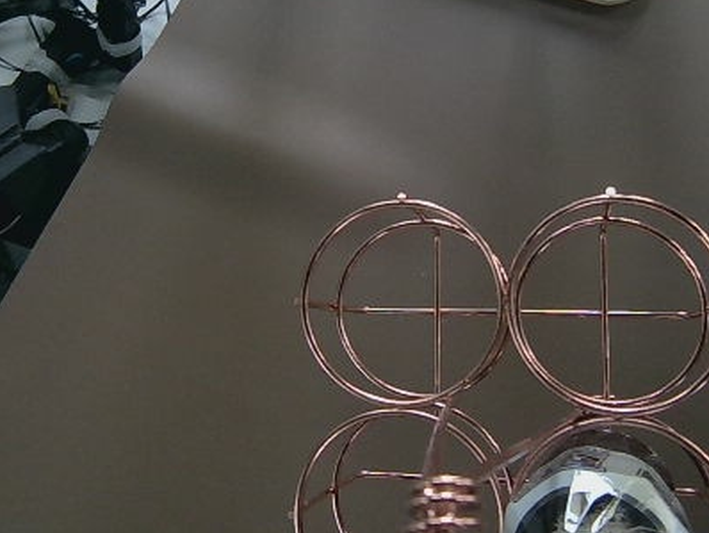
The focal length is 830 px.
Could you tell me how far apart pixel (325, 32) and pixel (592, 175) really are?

Roughly 23.9 cm

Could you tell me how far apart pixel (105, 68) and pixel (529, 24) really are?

Roughly 41.0 cm

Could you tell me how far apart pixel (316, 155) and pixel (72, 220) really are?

Roughly 19.7 cm

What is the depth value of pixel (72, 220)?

Roughly 64.9 cm

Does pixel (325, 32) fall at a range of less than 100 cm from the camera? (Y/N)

Y

